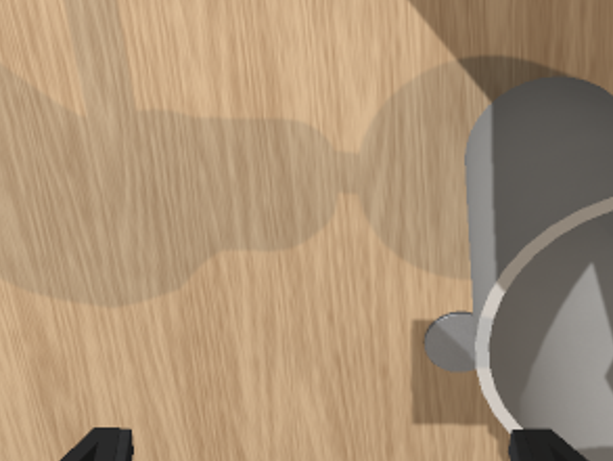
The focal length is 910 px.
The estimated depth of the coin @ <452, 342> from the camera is 335 mm.
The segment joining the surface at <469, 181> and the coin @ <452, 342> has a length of 82 mm.
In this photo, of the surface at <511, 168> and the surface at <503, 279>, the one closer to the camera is the surface at <503, 279>.
